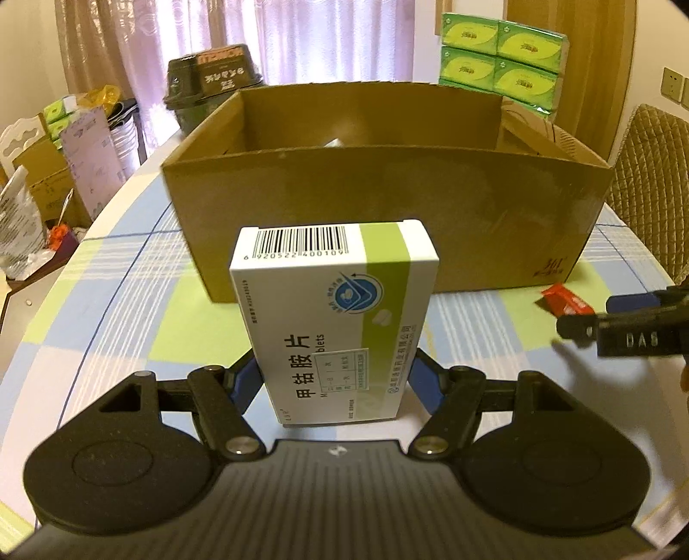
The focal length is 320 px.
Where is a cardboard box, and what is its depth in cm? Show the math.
Location: (333, 302)
Opposite edges: (246, 327), (423, 319)
Apparent size = √((423 − 246)² + (327 − 319)²) = 177 px
True size ≈ 6.4 cm
Distance from the camera = focal length × true size ÷ apparent size = 320 × 6.4 ÷ 177 = 11.6 cm
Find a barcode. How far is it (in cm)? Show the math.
Location: (305, 240)
Opposite edges: (255, 243), (346, 239)
Apparent size = √((346 − 255)² + (243 − 239)²) = 91 px
True size ≈ 3.0 cm
Distance from the camera = focal length × true size ÷ apparent size = 320 × 3.0 ÷ 91 = 10.5 cm
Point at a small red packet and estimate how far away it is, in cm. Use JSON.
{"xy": [563, 302], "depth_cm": 21.9}
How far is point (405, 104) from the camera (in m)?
0.333
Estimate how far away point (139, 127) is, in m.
1.259
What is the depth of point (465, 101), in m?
0.326
